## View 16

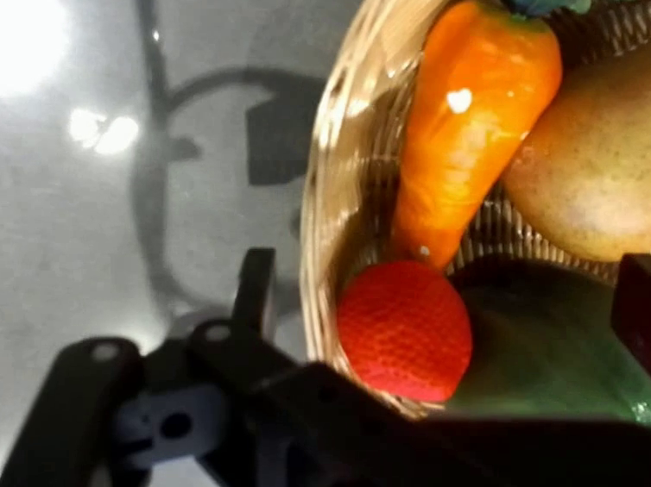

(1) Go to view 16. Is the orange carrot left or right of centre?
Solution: Right.
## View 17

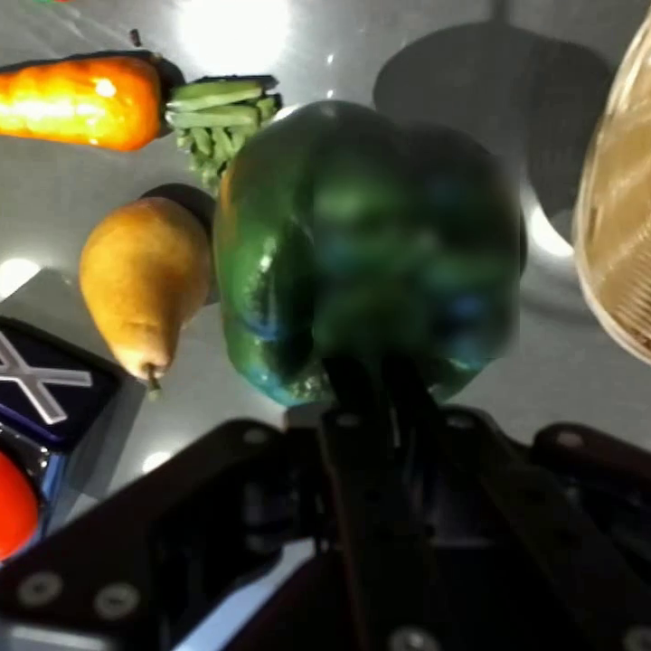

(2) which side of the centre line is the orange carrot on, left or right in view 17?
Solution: Left.
